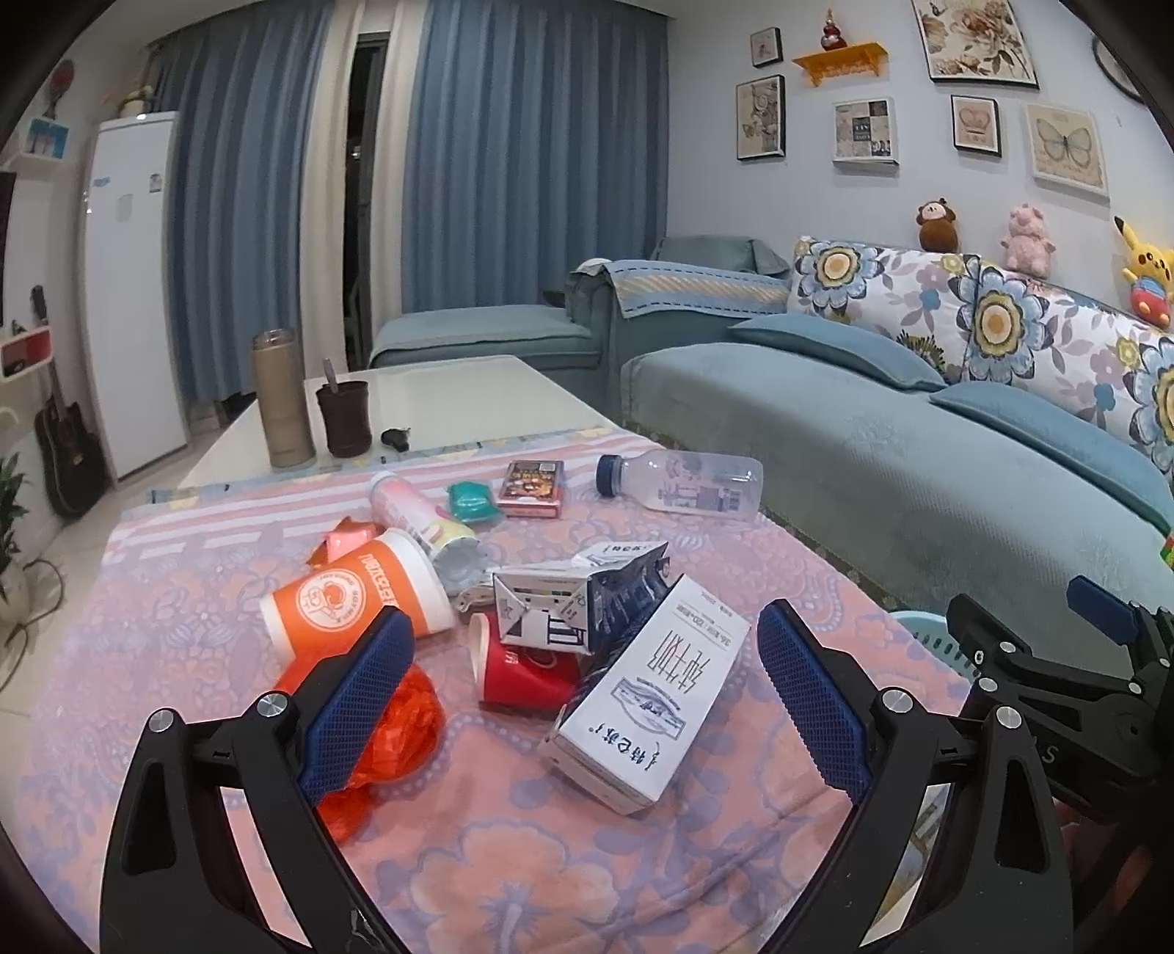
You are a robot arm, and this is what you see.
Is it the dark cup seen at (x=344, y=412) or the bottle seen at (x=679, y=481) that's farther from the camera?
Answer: the dark cup
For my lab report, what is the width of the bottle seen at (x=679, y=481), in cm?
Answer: about 5.7 cm
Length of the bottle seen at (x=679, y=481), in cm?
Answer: about 15.8 cm
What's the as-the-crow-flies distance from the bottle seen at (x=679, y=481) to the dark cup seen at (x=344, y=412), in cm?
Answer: about 43.5 cm
